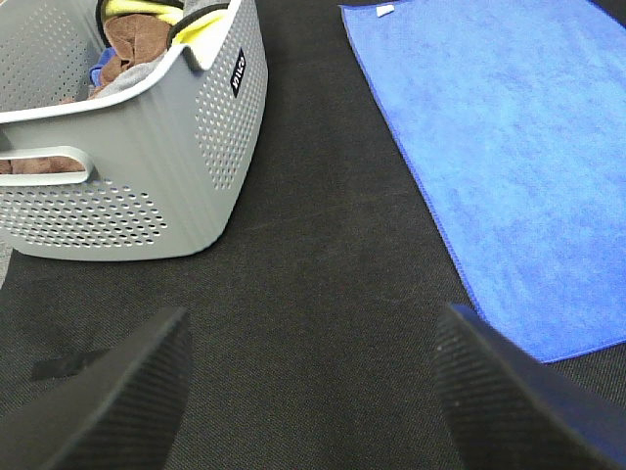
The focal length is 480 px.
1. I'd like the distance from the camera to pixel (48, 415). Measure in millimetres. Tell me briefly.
About 72 millimetres from the camera.
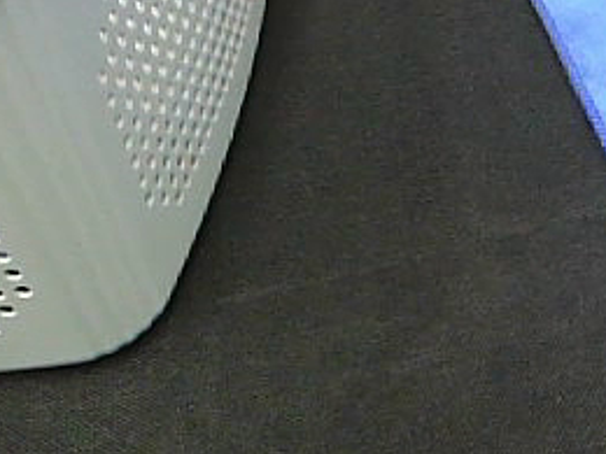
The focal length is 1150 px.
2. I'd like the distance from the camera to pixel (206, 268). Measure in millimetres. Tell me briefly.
About 494 millimetres from the camera.
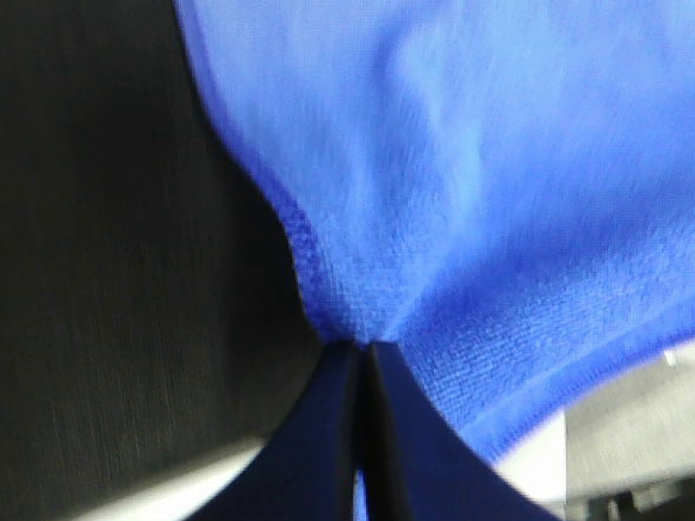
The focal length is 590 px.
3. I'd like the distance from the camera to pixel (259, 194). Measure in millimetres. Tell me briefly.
About 186 millimetres from the camera.
